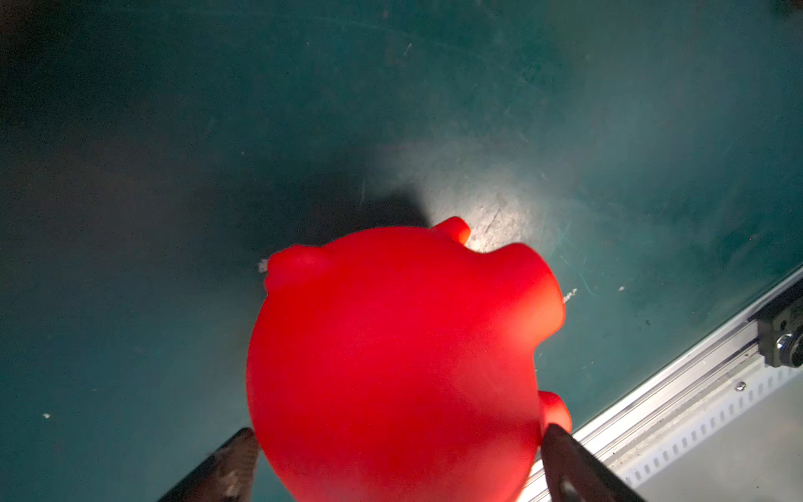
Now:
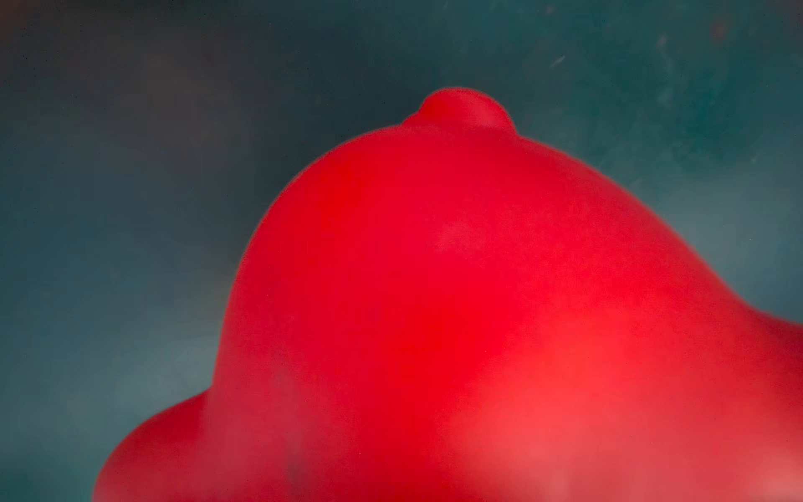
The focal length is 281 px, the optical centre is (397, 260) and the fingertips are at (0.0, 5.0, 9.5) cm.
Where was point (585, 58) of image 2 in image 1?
[427, 36]
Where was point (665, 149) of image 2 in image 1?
[517, 76]
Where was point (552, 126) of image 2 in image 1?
[426, 95]
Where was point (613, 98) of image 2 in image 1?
[461, 56]
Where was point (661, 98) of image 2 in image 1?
[497, 40]
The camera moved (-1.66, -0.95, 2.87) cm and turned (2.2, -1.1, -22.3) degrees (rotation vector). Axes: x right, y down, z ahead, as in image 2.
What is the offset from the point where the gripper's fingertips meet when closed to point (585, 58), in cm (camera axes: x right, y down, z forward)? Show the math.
In image 1: (427, 36)
Lens distortion: small
Without the rotation = (427, 36) rotated by (-2.2, 1.1, 22.3) degrees = (510, 80)
Parallax in x = 510 - 585 = -75 px
Pixels from centre = 510 - 397 = 113 px
Depth = (focal length · move right - pixels from centre · move ahead) / parallax = (281 · (-1.66) - 113 · 2.87) / (-75) = (-466.46 - 324.31) / (-75) = -790.77 / (-75) = 10.5 cm
Right of the camera ≈ 7.0 cm
Down from the camera ≈ -7.1 cm
Offset = (right, down, depth) - fingertips = (7.0, -7.1, 10.5) - (0.0, 5.0, 9.5) = (7.0, -12.1, 1.0) cm
Would the fingertips close on that exact spot? no
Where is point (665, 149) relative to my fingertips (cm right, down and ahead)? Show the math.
In image 1: (517, 76)
Lens distortion: small
Without the rotation = (517, 76) rotated by (-2.2, 1.1, 22.3) degrees = (579, 148)
Parallax in x = 579 - 665 = -86 px
Pixels from centre = 579 - 397 = 182 px
Depth = (focal length · move right - pixels from centre · move ahead) / parallax = (281 · (-1.66) - 182 · 2.87) / (-86) = (-466.46 - 522.34) / (-86) = -988.8 / (-86) = 11.5 cm
Right of the camera ≈ 11.0 cm
Down from the camera ≈ -4.3 cm
Offset = (right, down, depth) - fingertips = (11.0, -4.3, 11.5) - (0.0, 5.0, 9.5) = (11.0, -9.3, 2.0) cm
Would the fingertips close on that exact spot? no
